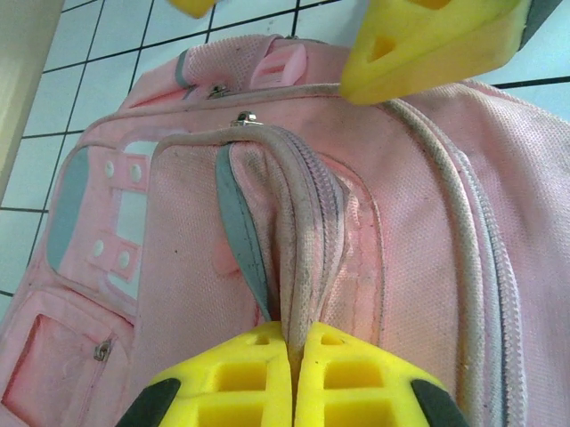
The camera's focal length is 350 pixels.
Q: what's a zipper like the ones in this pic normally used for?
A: opening and closing pockets
Q: The student bag at (419, 231) — depth?
A: 10.1 cm
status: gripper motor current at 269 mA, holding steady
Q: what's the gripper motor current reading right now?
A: the gripper motor current is 269 mA.
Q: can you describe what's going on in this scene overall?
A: a worn pink backpack with grey trim is lying on a pale surface marked with a dark grid. yellow gripper fingers at the bottom are closed around the edge of its front pocket, and another yellow piece pokes in from the top right.
Q: distance camera the surface at (163, 356)
A: 16.3 cm
Q: Quick one: depth of the surface at (62, 219)?
A: 28.3 cm
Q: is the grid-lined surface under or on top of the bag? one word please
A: under
